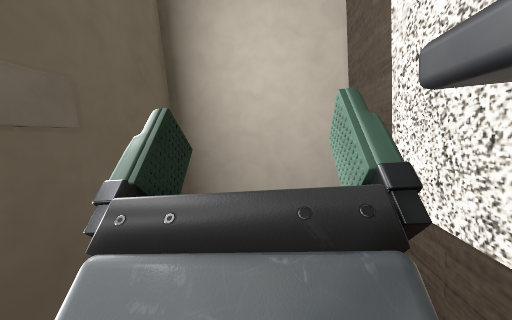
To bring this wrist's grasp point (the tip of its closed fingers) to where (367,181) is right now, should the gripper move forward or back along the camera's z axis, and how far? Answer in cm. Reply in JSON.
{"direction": "back", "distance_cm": 4.6}

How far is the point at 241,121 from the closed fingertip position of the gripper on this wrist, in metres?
3.469

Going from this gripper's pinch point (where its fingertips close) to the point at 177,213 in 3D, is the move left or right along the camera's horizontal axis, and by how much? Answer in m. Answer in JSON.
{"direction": "left", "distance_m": 0.025}

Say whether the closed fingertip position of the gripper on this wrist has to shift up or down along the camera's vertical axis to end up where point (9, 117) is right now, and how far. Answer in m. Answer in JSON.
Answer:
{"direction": "up", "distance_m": 0.276}

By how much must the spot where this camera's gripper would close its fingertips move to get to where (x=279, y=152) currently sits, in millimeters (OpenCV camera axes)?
(401, -105, 3392)

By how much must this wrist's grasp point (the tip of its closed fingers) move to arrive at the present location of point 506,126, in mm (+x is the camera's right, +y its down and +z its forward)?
(282, -15, 103)

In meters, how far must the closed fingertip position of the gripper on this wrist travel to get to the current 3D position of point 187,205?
0.074

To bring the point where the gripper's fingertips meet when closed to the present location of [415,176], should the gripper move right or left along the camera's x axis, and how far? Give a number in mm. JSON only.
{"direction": "right", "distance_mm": 55}

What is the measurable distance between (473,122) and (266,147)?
3271 millimetres

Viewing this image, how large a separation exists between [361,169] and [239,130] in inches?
138.76

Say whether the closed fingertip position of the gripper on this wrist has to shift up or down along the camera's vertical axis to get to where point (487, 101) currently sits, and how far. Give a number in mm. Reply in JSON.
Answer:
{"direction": "up", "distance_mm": 48}

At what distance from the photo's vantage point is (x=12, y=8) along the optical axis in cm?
152.5

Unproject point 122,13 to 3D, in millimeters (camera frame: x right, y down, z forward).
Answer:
(-1701, -1867, 2641)

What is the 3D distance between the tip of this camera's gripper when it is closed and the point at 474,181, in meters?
0.331

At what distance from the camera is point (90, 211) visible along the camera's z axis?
2.024 metres

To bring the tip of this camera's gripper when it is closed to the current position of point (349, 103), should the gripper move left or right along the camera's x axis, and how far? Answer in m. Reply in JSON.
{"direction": "right", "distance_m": 0.046}

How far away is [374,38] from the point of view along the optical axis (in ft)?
7.601

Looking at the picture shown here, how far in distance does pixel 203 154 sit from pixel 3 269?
2.559m

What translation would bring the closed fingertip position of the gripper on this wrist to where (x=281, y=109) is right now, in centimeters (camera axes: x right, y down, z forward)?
(42.3, -81.3, 329.9)

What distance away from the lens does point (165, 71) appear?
3570 mm
